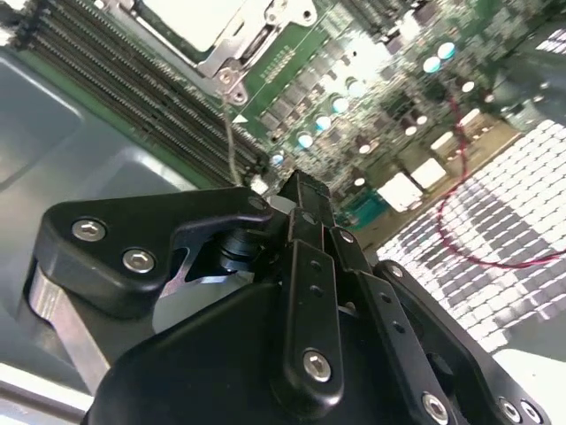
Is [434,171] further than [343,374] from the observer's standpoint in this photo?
Yes

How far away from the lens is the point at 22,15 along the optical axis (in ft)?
0.55

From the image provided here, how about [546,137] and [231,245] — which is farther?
[546,137]

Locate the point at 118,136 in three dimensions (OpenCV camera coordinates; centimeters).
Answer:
(-9.8, -4.4, 20.8)

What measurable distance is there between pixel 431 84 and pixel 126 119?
0.586 ft

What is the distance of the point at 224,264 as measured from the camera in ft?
0.36

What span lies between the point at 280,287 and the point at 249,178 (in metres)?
0.14

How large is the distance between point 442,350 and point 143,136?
0.627 feet

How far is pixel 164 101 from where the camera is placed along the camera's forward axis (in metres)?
0.20

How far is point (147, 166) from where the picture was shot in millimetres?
215

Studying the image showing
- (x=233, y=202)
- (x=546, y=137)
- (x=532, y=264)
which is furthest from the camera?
(x=546, y=137)

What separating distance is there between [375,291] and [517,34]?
182 millimetres

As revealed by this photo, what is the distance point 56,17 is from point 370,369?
0.697 ft

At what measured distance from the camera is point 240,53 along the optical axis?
0.18 m

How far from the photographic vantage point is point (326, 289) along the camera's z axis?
0.09 m

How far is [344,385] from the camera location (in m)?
0.07

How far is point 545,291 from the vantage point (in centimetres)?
20.7

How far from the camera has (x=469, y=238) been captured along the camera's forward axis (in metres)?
0.17

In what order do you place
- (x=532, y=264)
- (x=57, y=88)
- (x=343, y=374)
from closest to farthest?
(x=343, y=374), (x=532, y=264), (x=57, y=88)

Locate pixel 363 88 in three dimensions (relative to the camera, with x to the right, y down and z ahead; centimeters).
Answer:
(4.6, -6.8, 19.7)

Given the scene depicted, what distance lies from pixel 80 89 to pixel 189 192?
0.467 ft

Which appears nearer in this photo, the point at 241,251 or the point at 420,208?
the point at 241,251

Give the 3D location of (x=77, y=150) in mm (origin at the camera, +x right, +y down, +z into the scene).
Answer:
(-105, -31, 178)
